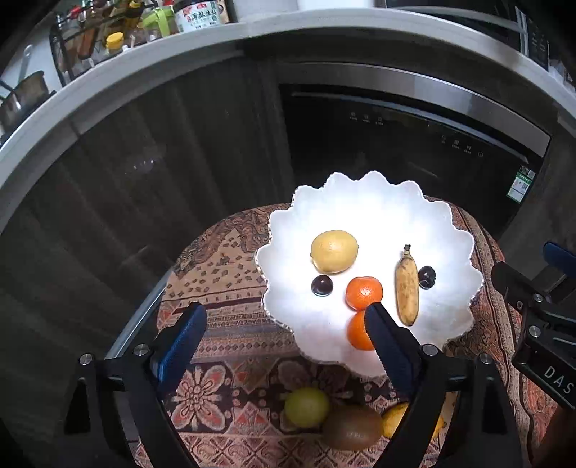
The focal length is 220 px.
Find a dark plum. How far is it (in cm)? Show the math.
Pixel: (322, 285)
Edge pixels: (311, 285), (333, 285)
Span in pixels = 333 − 311 = 22 px
True span ≈ 2.7 cm
Distance = focal length × true span ÷ span in pixels = 220 × 2.7 ÷ 22 = 27.0 cm
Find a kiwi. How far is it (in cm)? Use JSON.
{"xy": [353, 427], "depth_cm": 14.5}
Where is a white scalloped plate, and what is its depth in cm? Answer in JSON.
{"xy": [450, 230], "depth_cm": 24.6}
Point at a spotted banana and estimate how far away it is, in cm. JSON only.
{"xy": [407, 288], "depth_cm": 23.6}
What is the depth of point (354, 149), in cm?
44.7
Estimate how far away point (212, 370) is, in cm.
23.6
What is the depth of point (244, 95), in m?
0.396
